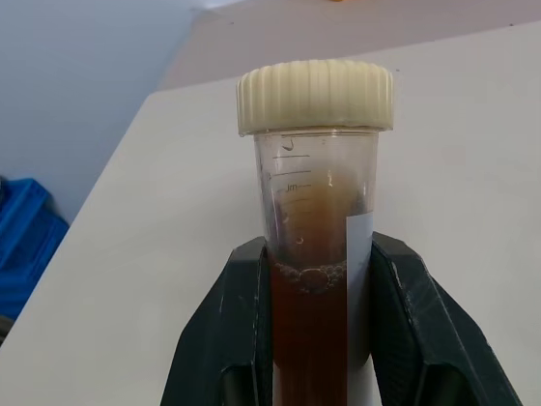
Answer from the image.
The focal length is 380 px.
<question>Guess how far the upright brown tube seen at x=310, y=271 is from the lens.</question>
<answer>roughly 7.7 cm</answer>
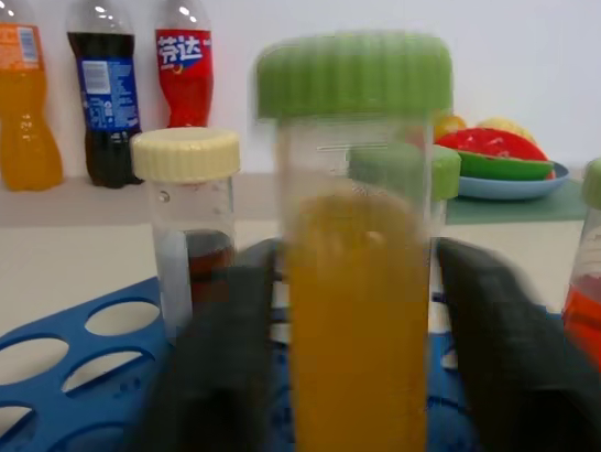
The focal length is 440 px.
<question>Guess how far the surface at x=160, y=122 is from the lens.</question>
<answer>roughly 54.3 cm</answer>
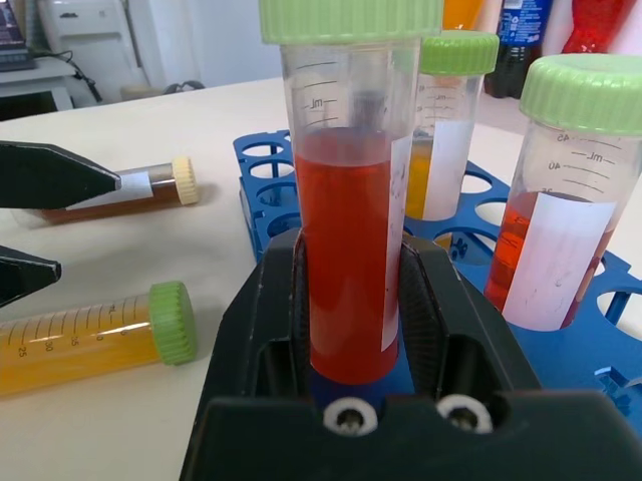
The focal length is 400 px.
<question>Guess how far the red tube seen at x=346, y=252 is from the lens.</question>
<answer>roughly 8.7 cm</answer>
